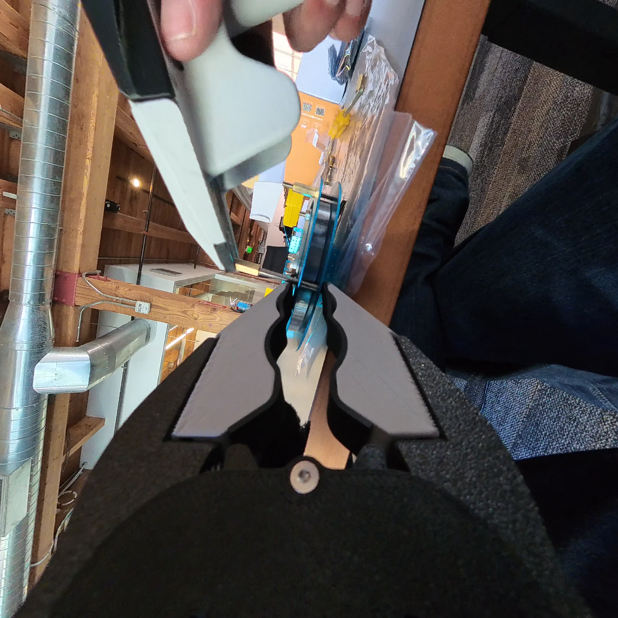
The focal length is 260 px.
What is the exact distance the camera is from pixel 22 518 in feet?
8.555

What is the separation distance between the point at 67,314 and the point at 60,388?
0.732m

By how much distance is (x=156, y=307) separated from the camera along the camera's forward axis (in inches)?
107.92

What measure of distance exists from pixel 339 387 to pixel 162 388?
0.166ft

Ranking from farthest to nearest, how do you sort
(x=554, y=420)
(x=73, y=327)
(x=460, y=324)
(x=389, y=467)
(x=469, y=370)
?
1. (x=73, y=327)
2. (x=554, y=420)
3. (x=469, y=370)
4. (x=460, y=324)
5. (x=389, y=467)

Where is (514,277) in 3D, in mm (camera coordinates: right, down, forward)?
(179, -27, 225)

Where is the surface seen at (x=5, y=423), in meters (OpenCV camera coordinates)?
(-2.750, 1.036, 2.348)

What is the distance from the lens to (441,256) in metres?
0.346

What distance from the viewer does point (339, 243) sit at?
0.167m

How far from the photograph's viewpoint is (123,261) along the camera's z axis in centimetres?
443.3

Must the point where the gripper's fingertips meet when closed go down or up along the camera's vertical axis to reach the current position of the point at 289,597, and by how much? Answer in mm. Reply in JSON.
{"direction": "down", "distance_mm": 57}

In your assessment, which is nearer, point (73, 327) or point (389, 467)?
point (389, 467)

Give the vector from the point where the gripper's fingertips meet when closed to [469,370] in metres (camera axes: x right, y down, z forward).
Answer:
(0.201, 0.091, 0.171)

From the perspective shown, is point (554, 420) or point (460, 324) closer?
point (460, 324)

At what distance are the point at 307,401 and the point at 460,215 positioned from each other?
0.345 meters

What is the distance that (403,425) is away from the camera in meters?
0.065

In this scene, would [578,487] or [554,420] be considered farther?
[554,420]

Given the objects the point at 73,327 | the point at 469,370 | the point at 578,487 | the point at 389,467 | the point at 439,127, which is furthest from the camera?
the point at 73,327

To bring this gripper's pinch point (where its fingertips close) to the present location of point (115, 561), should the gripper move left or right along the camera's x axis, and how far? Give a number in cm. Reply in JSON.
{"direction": "left", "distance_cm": 3.1}

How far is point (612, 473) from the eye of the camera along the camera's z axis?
151 mm

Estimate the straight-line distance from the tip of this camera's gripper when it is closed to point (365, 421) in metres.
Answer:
0.097

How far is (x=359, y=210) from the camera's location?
0.490 feet

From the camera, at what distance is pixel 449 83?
0.127 metres

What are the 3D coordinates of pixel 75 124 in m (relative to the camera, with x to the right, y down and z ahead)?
(-2.137, -1.690, 2.369)

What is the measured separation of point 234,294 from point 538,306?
4.826 metres

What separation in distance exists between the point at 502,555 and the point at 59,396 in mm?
4144

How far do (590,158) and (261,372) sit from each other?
256 mm
